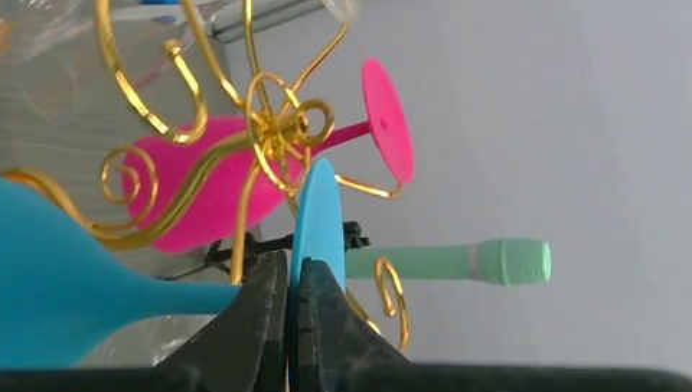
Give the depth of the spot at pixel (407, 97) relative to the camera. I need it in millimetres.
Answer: 900 mm
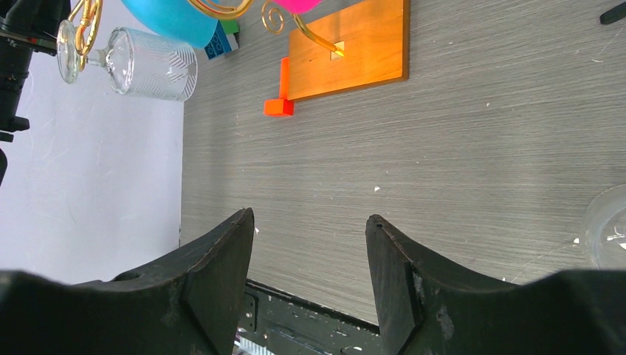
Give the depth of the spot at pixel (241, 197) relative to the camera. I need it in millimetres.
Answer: 663 mm
